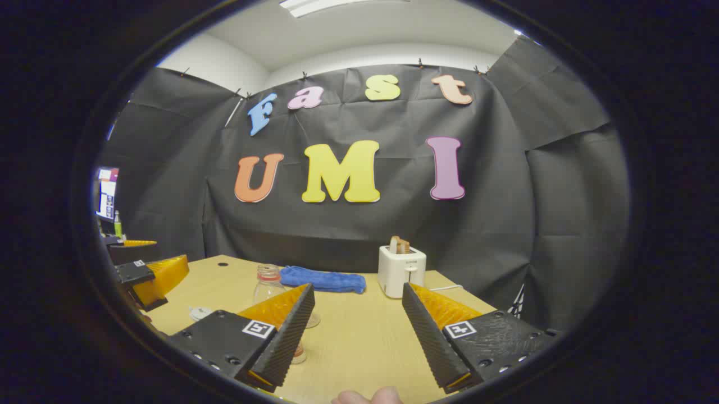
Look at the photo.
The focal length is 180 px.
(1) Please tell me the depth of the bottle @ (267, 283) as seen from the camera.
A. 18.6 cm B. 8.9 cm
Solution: A. 18.6 cm
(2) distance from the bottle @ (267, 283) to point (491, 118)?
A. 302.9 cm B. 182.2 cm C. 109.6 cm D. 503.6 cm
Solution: C. 109.6 cm
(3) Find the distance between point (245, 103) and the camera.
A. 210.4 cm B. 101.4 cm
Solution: B. 101.4 cm
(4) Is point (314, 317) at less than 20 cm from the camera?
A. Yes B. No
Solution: B. No
